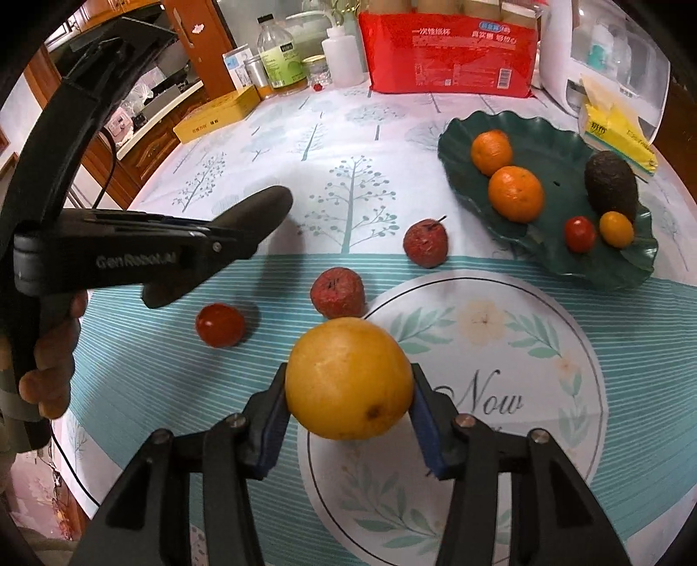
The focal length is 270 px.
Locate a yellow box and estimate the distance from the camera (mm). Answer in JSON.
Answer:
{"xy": [218, 116], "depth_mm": 380}

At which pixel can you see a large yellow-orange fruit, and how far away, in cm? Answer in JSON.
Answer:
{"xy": [349, 378], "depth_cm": 8.5}

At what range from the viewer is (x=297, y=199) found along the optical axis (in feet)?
0.762

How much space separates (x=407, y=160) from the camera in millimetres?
230

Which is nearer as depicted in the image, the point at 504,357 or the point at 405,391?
the point at 405,391

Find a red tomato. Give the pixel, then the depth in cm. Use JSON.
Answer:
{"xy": [219, 325], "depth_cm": 15.4}

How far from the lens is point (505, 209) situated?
15.8 cm

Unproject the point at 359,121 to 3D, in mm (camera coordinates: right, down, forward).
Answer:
(13, -229, 287)

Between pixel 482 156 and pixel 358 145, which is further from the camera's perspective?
pixel 358 145

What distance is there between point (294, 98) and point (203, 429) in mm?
528

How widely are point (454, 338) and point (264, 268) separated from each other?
14.8 centimetres

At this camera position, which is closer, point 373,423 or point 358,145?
point 373,423

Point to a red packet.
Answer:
(451,52)

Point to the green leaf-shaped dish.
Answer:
(562,144)

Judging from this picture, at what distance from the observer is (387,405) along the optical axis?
0.279 ft

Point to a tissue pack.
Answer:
(619, 131)

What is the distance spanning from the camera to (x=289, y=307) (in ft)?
0.594

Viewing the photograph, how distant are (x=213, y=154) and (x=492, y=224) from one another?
0.406 metres

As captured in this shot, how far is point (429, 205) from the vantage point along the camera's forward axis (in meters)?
0.199

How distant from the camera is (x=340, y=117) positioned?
0.994ft

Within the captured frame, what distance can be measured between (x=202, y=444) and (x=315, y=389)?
4.3cm

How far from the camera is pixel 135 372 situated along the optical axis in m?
0.184

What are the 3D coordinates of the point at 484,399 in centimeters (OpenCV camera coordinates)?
(7.6, 5.6, 12.9)
